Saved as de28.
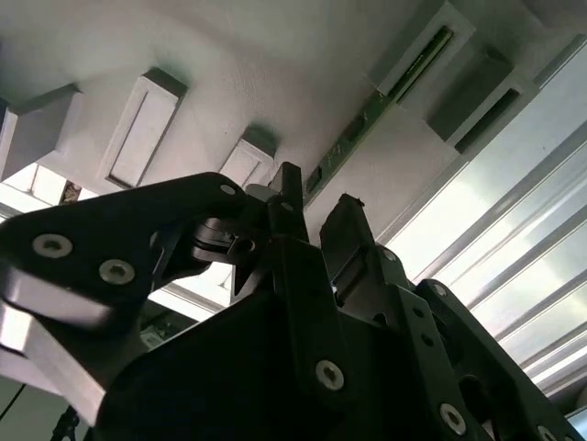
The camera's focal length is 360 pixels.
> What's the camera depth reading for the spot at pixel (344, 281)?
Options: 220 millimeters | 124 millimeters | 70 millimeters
124 millimeters
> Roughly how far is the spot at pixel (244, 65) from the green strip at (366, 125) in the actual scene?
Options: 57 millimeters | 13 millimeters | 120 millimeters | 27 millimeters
57 millimeters
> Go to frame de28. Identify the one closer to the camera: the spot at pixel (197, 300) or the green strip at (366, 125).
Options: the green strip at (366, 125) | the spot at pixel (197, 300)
the green strip at (366, 125)
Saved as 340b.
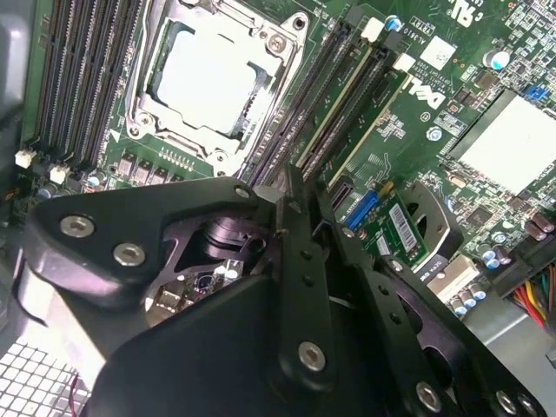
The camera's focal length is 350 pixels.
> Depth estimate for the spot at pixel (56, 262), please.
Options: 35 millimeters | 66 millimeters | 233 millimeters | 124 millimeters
66 millimeters
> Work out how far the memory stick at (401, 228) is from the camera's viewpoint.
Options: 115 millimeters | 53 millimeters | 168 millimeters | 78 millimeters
168 millimeters
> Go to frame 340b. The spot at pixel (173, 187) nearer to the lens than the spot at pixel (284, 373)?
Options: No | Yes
No
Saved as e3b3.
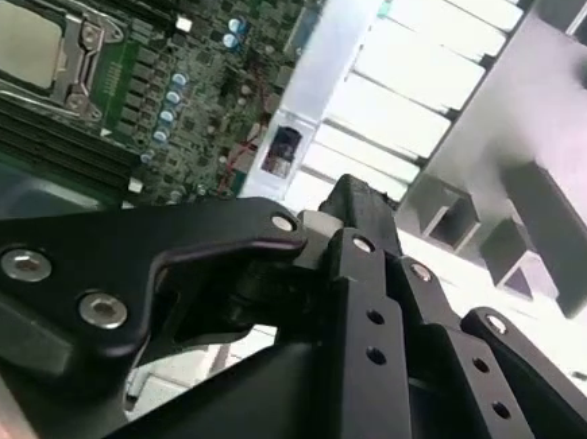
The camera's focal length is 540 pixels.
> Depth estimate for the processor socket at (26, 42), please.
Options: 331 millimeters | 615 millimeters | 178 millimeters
331 millimeters
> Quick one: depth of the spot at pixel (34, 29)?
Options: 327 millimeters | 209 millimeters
327 millimeters
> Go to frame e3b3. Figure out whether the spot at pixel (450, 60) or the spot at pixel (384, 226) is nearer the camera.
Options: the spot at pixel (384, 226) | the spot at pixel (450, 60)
the spot at pixel (384, 226)
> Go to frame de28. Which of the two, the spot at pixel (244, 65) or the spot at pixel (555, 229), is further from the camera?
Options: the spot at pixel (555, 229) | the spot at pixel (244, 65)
the spot at pixel (555, 229)
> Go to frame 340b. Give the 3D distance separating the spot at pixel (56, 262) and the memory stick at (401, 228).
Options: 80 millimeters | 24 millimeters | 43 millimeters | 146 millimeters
146 millimeters
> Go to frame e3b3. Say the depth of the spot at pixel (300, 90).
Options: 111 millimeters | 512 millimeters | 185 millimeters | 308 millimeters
185 millimeters
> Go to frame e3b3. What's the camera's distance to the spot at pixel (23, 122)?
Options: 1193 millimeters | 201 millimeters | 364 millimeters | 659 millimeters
364 millimeters
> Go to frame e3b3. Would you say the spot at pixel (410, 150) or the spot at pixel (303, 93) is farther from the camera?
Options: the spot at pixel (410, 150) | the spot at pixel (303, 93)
the spot at pixel (410, 150)
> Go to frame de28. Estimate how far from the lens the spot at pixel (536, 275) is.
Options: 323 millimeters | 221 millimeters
221 millimeters
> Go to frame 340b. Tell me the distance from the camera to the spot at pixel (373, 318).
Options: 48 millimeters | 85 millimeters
85 millimeters
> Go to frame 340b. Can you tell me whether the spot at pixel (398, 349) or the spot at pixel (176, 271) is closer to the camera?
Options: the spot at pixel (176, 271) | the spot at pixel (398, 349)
the spot at pixel (398, 349)
